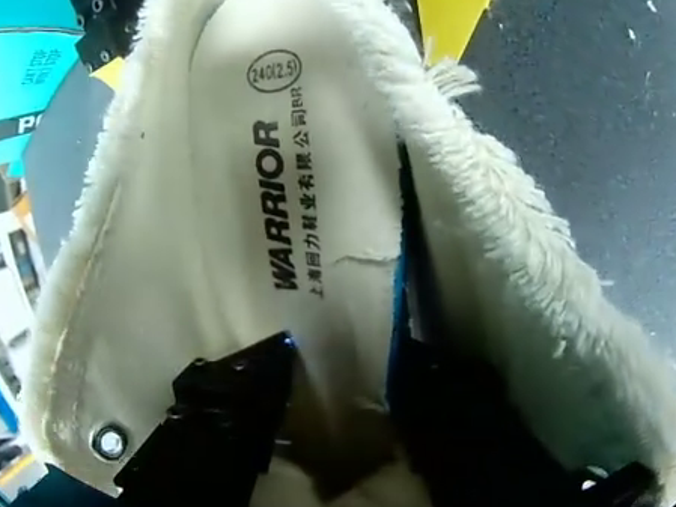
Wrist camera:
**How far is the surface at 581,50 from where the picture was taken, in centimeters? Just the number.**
5.9

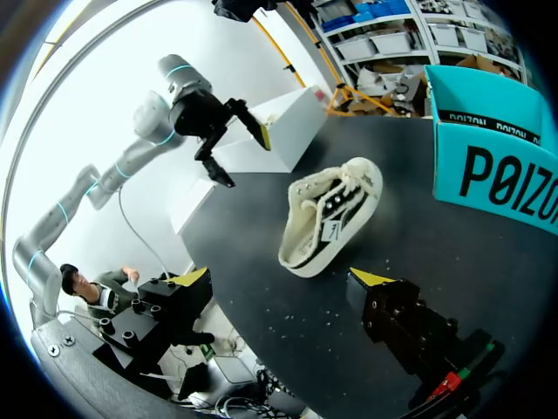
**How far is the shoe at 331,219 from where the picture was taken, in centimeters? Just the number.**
27.3

